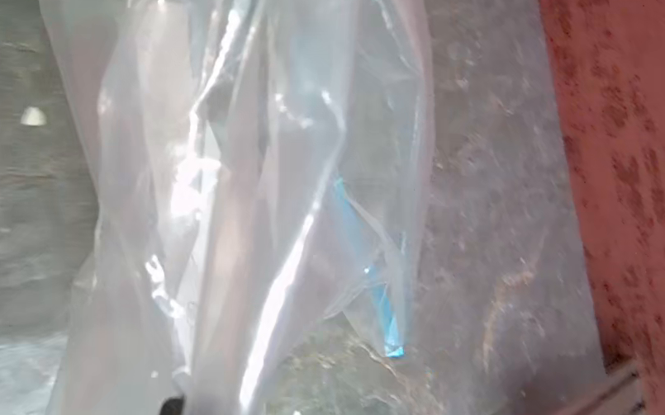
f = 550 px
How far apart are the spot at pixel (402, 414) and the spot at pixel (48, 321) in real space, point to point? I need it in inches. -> 10.4
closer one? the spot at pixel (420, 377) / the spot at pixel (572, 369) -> spot at pixel (420, 377)
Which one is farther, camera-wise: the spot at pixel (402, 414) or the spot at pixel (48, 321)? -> spot at pixel (402, 414)
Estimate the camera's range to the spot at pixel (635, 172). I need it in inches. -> 28.9
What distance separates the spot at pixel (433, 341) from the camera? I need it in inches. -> 18.1
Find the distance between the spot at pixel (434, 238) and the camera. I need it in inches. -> 18.7
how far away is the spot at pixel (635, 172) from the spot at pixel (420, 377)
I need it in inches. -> 16.8
